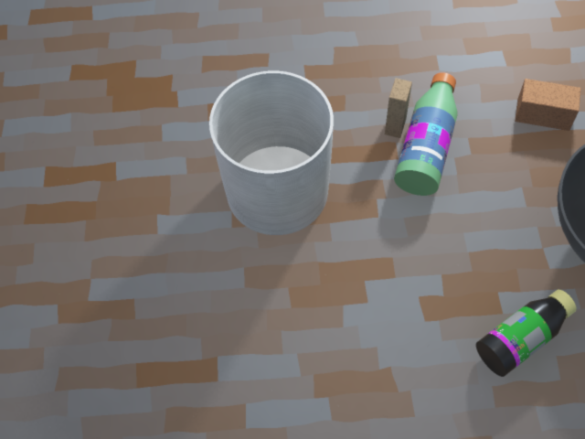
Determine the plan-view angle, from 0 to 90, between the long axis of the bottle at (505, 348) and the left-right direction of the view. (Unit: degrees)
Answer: ~36°
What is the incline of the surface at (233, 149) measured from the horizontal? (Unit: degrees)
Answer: ~88°
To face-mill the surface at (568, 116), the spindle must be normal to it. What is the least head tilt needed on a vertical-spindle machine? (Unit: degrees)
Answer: ~90°
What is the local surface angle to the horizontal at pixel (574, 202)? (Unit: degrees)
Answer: ~53°
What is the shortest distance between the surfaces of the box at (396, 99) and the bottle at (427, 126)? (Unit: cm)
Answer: ~0.8 cm
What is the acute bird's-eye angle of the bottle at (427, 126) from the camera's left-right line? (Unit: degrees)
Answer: ~73°
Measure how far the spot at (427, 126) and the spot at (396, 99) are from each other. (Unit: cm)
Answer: ~5.0 cm
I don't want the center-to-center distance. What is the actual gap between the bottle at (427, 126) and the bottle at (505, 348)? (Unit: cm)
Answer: ~16.8 cm
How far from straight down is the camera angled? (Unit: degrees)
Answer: ~28°
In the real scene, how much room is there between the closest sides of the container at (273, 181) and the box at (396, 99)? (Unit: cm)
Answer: ~9.1 cm
